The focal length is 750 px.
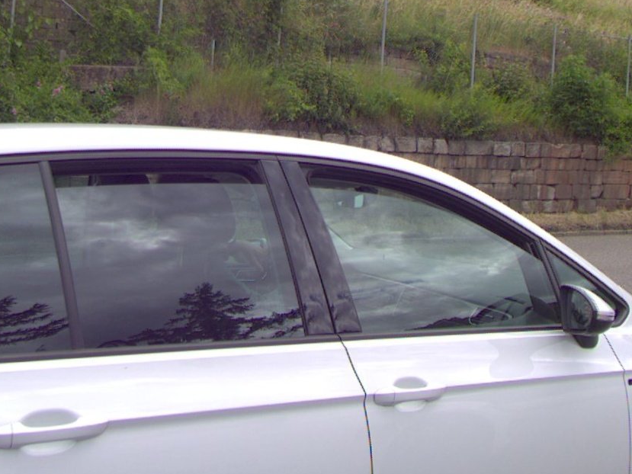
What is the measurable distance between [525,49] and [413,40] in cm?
252

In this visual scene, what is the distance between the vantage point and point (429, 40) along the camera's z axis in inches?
686

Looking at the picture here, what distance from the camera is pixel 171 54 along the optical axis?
12610 millimetres

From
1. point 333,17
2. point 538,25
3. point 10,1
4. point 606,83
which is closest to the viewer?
point 10,1

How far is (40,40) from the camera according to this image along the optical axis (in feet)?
39.3

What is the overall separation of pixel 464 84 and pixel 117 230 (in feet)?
42.9

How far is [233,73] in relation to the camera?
1283cm

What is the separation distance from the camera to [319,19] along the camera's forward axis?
15.7 meters

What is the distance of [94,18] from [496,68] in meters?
9.31

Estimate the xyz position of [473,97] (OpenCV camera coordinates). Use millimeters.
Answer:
(3177, -2744, 15828)

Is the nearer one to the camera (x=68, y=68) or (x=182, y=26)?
(x=68, y=68)

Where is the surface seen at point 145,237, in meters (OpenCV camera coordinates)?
(-0.73, 0.01, 3.17)

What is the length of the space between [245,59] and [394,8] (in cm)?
579

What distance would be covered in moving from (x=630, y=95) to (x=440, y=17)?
524cm

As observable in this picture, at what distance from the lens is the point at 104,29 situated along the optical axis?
12268 millimetres

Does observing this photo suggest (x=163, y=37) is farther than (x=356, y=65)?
No

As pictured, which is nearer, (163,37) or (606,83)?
(163,37)

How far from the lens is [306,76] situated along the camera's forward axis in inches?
538

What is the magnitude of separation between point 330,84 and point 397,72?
2.35 m

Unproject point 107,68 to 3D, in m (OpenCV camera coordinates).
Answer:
(-3.44, -2.67, 11.93)

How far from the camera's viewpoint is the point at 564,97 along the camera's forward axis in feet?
56.7

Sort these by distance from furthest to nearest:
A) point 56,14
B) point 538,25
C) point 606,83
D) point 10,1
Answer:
point 538,25
point 606,83
point 56,14
point 10,1

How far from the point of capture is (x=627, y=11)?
28795 mm
